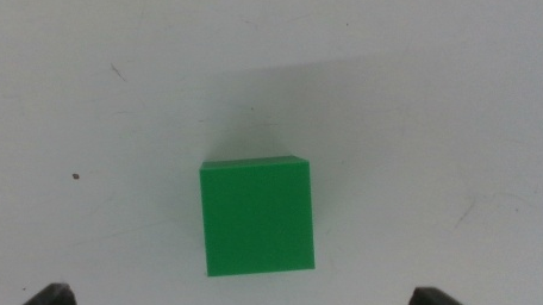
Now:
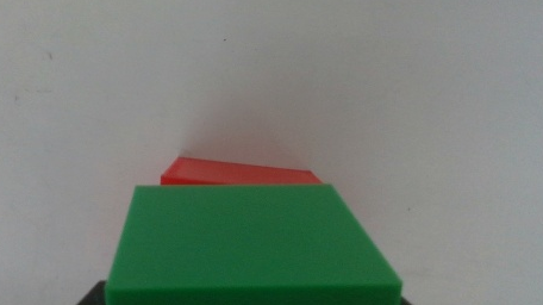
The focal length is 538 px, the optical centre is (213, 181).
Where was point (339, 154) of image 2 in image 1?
out of view
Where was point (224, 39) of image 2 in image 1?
out of view
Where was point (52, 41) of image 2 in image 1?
out of view
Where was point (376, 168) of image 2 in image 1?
out of view
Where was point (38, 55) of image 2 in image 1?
out of view
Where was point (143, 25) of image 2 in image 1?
out of view
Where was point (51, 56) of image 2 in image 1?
out of view
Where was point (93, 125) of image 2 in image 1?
out of view
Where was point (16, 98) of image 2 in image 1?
out of view
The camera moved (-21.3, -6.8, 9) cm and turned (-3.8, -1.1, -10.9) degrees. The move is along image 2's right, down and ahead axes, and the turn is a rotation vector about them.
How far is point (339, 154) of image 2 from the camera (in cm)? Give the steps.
Match in image 1: out of view, so can't triangulate
Estimated depth ≈ 19.9 cm
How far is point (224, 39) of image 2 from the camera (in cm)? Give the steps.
Match in image 1: out of view, so can't triangulate
Estimated depth ≈ 19.3 cm
